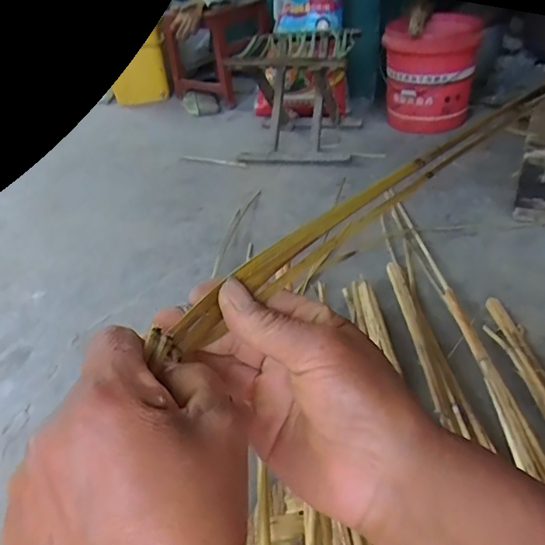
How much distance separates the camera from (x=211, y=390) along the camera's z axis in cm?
20.8

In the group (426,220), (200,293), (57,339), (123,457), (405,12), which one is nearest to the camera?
(123,457)

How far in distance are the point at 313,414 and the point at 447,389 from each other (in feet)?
1.65

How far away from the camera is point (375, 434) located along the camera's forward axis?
208 mm

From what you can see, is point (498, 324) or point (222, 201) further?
point (222, 201)

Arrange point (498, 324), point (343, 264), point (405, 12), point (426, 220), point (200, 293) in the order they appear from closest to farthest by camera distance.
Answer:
1. point (200, 293)
2. point (498, 324)
3. point (343, 264)
4. point (426, 220)
5. point (405, 12)

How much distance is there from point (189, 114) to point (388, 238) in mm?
1130

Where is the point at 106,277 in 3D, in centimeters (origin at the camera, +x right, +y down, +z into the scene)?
(-33.1, 1.0, 102.2)

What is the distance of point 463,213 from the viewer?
3.603 ft

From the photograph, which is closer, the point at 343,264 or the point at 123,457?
the point at 123,457

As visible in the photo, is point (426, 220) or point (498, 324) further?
point (426, 220)

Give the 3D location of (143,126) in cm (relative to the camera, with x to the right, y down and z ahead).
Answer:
(-44.3, -50.1, 175.2)

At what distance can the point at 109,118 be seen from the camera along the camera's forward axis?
1.86 meters

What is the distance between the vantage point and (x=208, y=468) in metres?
0.17

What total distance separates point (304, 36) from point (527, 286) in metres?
0.96

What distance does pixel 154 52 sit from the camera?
200.9 centimetres

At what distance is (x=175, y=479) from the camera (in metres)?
0.17

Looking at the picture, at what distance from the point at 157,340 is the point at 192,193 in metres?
1.16

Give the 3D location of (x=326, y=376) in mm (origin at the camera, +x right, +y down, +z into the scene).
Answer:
(22, 44, 213)

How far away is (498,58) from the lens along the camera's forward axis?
182.5cm

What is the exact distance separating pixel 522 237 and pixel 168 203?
2.750 ft

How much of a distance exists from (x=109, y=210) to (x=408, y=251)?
32.43 inches

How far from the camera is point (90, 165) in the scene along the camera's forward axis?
5.109ft
